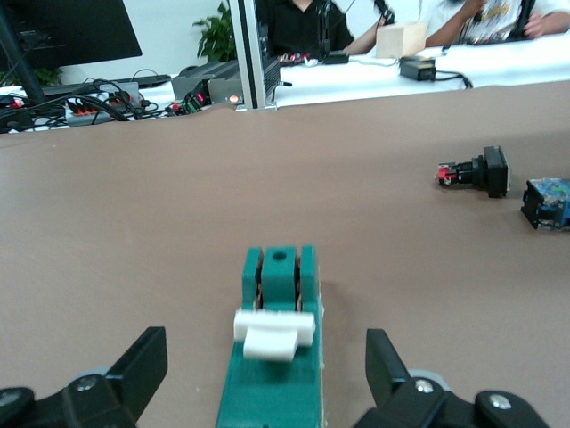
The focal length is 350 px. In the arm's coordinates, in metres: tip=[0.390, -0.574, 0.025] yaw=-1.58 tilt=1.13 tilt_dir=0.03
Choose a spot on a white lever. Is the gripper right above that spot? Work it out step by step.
White lever: pixel (274, 332)
Spot straight below the gripper: (266, 348)
Gap right in the picture ≈ 0.005 m
Gap up in the picture ≈ 0.004 m
Picture right, in the arm's axes = (cos(yaw), sin(yaw)) = (cos(-1.58), sin(-1.58)) = (-0.009, -1.000)
Picture up, in the arm's axes = (-sin(yaw), cos(yaw)) = (1.000, -0.009)
Move = gap right × picture right + gap up × picture up = 0.005 × (-0.009, -1.000) + 0.004 × (1.000, -0.009) = (0.004, -0.005) m
New position = tip + move = (0.390, -0.574) + (0.004, -0.005) = (0.394, -0.579) m
Distance to move = √(0.004² + (-0.005)²) = 0.006 m
Lined up (within 0.02 m)? 0.006 < 0.02, so yes
